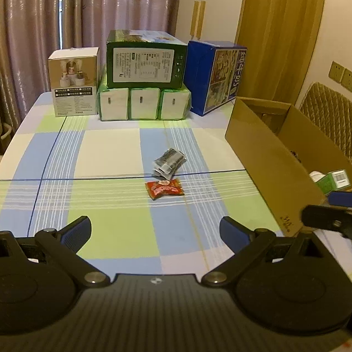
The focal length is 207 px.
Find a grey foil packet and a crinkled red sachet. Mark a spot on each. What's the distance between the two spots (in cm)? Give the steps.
Grey foil packet: at (169, 162), depth ≈ 42.4 cm
Crinkled red sachet: at (164, 188), depth ≈ 38.5 cm
Gap in the image plane ≈ 5.1 cm
Depth gap = 42.4 − 38.5 = 3.9 cm
Total distance = √(gap in the image plane² + depth gap²) = √(5.1² + 3.9²) = 6.4 cm
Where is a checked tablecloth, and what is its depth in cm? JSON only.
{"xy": [112, 147], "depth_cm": 47.8}
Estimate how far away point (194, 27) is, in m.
0.933
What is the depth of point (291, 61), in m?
0.741
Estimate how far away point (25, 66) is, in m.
1.174
